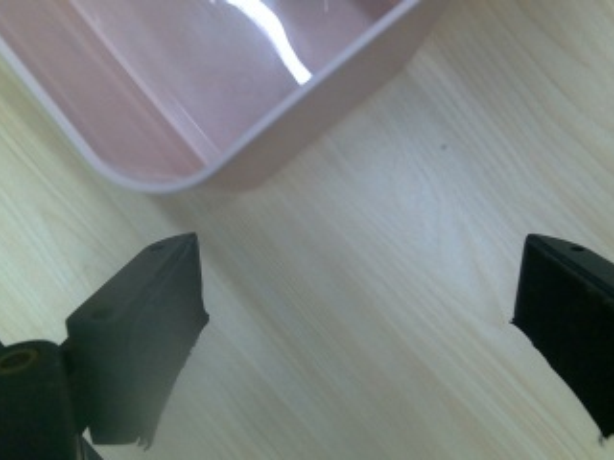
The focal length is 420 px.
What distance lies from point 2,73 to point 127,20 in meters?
0.079

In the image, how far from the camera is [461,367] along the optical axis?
25.0 centimetres

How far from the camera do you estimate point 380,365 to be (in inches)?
9.89

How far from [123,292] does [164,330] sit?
1.1 centimetres

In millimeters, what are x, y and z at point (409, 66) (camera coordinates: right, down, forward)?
(60, -96, 241)

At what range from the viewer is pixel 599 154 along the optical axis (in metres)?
0.243

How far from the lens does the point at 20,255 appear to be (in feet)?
0.832

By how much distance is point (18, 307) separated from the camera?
25.5 cm

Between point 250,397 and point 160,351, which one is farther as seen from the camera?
point 250,397

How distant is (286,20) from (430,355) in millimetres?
216

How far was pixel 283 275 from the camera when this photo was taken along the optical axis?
24.9cm

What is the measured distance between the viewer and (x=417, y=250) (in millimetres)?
247

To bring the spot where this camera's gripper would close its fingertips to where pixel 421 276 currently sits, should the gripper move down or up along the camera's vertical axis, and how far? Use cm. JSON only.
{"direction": "down", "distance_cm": 2.2}

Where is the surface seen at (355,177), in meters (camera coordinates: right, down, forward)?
(0.029, -0.031, 0.246)

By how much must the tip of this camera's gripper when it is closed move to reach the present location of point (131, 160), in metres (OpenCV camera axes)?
(-0.071, -0.030, 0.029)

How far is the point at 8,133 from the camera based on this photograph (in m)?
0.250

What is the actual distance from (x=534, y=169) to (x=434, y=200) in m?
0.063

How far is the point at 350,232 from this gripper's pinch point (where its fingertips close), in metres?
0.136

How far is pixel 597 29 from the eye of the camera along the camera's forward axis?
239 mm

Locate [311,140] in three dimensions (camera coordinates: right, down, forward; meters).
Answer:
(0.003, -0.052, 0.245)

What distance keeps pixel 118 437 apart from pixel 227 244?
181 mm

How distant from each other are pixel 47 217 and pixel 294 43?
17.9cm

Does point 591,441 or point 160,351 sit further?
point 591,441

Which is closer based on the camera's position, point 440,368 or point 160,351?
point 160,351

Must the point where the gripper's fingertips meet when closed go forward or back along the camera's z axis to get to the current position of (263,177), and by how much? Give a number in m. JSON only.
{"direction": "forward", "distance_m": 0.134}
